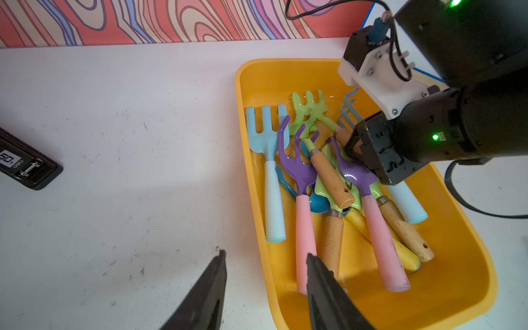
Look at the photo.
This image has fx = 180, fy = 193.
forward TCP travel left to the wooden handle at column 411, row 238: 11 centimeters
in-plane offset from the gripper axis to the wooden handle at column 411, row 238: 20 centimeters right and 11 centimeters down
